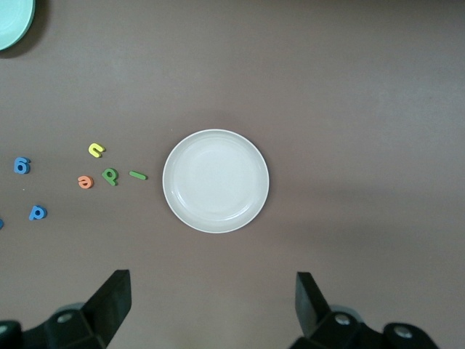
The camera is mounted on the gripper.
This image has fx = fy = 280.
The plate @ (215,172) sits 385 millimeters from the gripper's fingertips.
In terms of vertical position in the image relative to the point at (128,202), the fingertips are further down.
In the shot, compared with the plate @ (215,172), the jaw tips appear lower.
